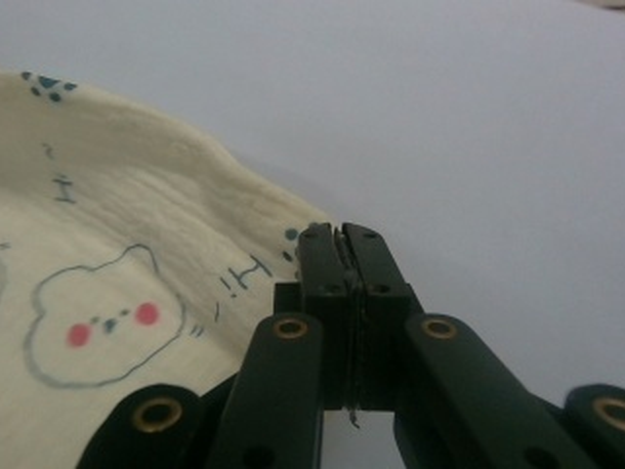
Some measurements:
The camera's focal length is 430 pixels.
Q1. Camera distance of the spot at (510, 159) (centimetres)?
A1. 18.9

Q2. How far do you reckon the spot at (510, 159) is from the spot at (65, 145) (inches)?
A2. 7.2

